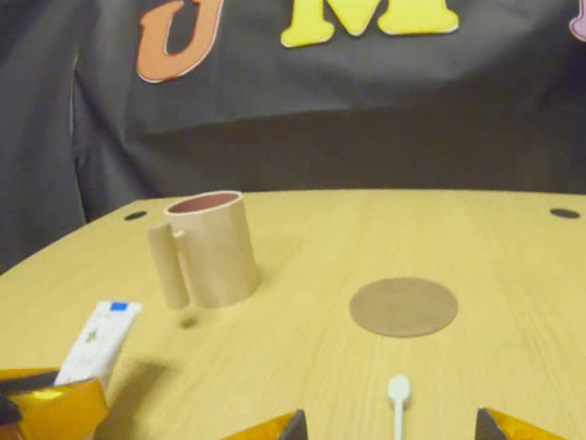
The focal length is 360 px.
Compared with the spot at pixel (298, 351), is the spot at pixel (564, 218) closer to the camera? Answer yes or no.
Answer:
No.
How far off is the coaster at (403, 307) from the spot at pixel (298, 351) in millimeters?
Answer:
~101 mm.
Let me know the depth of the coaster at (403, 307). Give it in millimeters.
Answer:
~280 mm.
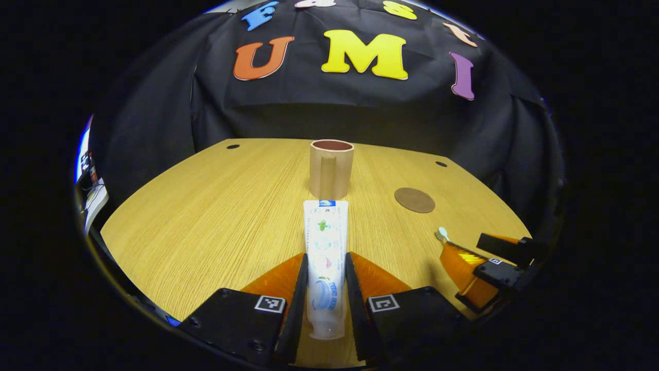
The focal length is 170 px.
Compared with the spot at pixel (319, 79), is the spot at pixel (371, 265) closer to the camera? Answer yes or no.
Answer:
Yes.
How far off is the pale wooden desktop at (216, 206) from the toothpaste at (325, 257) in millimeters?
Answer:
~214 mm.
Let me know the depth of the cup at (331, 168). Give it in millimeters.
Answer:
~215 mm.
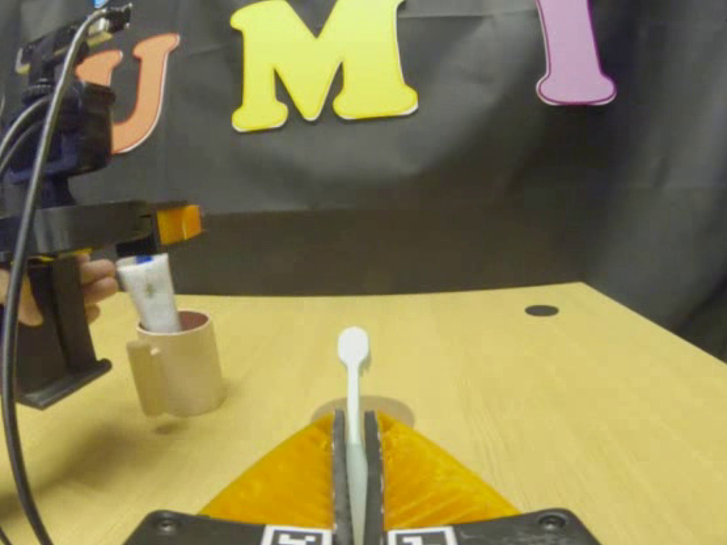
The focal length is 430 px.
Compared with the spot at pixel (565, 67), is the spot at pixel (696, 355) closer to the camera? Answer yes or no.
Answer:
Yes.
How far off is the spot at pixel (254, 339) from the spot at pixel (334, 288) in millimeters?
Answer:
~251 mm.
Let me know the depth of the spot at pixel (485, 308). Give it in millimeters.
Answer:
~671 mm.
